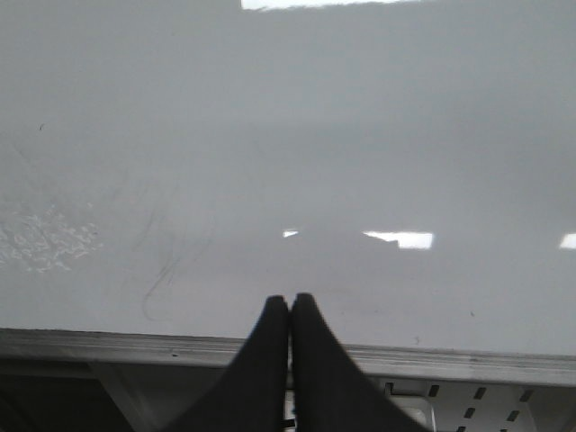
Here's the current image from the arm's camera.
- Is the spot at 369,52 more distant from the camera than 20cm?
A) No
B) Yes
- B
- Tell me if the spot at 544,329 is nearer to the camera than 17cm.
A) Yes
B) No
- B
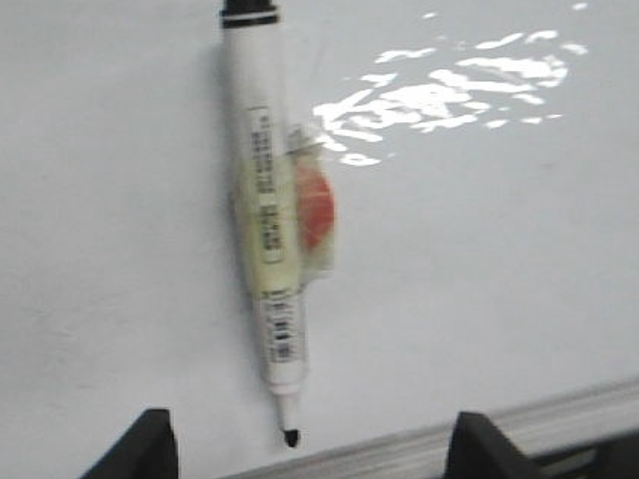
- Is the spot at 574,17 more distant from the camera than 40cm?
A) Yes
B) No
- B
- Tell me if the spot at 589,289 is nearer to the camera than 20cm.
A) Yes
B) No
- B
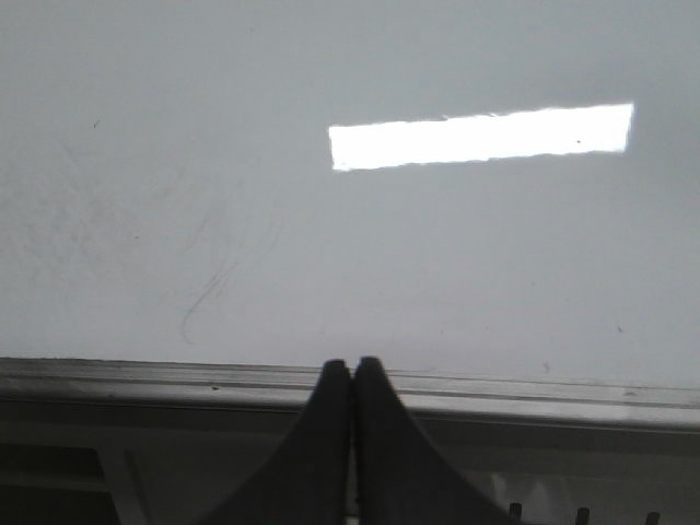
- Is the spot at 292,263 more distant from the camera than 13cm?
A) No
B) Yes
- B
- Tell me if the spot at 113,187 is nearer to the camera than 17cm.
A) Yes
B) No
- B
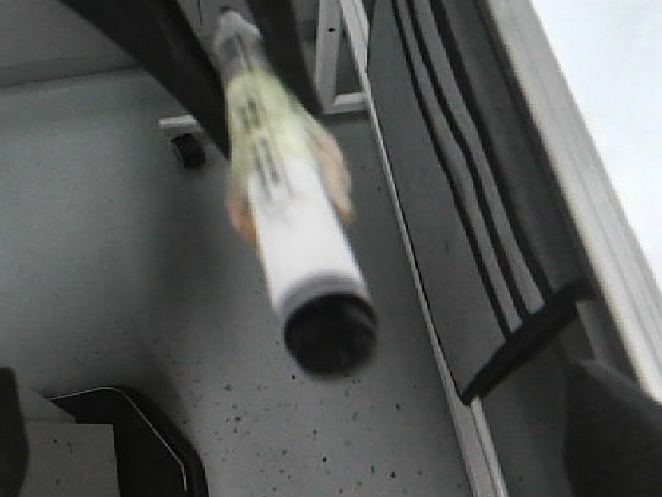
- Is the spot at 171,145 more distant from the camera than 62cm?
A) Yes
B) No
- A
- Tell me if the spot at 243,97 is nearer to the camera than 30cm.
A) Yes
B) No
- A
